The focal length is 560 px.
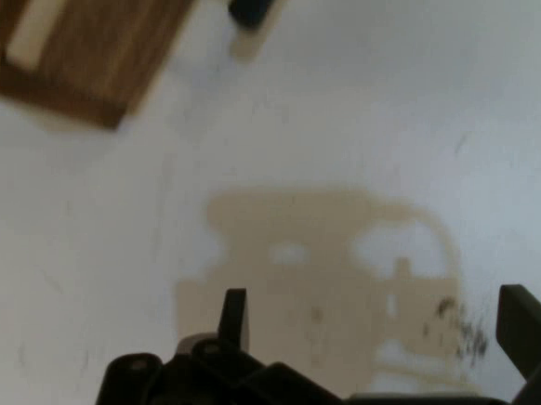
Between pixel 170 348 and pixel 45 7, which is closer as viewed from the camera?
pixel 45 7

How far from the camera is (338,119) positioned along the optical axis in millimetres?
318

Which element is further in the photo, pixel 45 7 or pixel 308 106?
pixel 308 106

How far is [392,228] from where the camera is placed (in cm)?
30.9

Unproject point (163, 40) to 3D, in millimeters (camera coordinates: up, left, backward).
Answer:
(93, 61, -323)

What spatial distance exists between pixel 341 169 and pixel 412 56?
0.239 feet

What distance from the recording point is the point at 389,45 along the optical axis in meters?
0.32

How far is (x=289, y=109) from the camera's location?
0.32m

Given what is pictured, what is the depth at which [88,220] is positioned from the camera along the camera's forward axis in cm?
34.4

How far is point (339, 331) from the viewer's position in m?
0.31

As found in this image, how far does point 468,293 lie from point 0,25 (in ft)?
0.83

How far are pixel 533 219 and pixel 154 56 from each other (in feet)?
0.74

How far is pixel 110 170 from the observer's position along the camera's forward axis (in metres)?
0.34

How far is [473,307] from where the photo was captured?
29.9cm

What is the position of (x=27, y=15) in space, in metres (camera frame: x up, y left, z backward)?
(0.077, 0.100, -0.232)

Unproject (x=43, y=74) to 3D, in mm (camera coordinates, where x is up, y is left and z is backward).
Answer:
(55, 98, -244)

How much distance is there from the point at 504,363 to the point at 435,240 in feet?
0.24

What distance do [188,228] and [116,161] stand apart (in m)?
0.06

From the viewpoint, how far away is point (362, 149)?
314 mm

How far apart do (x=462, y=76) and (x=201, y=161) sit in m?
0.15
